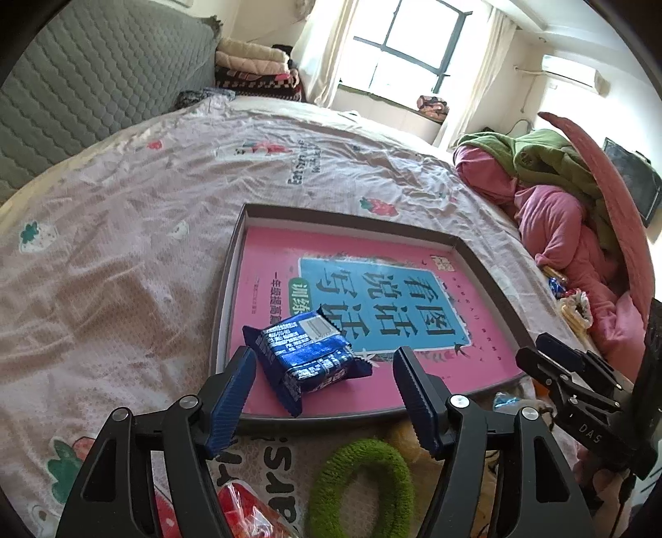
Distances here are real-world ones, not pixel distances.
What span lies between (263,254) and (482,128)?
11.068 ft

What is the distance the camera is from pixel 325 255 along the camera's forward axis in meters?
0.277

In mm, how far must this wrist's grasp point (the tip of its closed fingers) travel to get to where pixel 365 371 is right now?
54

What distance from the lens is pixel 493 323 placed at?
10.24 inches

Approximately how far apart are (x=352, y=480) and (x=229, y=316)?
5.67 inches

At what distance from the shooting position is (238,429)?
12.5 centimetres

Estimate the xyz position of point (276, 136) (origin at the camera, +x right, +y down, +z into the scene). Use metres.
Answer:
(-0.124, -0.364, 0.546)

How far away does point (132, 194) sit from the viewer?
0.249 m

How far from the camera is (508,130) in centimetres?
225.5

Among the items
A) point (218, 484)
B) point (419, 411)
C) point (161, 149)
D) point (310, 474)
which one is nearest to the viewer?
point (419, 411)

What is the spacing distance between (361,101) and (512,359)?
2.850 m

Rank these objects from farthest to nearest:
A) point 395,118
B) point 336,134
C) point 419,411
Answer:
point 395,118 > point 336,134 > point 419,411

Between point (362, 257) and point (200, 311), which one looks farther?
point (362, 257)

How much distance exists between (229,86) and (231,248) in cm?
176.2

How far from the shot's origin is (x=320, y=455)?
0.132m

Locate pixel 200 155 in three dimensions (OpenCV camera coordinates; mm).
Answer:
(-226, -229, 375)

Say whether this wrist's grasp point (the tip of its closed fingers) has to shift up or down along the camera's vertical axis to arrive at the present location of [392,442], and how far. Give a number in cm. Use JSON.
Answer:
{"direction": "down", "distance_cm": 6.2}

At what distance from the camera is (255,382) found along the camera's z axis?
15.4 cm

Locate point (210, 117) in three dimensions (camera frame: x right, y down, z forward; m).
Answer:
(-0.346, -0.494, 0.581)

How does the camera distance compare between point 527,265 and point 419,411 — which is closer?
point 419,411

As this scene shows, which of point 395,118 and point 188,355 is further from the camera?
point 395,118

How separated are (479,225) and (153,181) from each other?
0.642 metres

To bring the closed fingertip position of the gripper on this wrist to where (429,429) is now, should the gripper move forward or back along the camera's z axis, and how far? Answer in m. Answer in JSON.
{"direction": "back", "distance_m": 0.064}

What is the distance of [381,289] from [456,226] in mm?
312

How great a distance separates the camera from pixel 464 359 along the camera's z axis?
21.3cm

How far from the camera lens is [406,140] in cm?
109.3

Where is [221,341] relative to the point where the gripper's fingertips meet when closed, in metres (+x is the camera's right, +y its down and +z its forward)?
(-0.069, 0.003, 0.025)
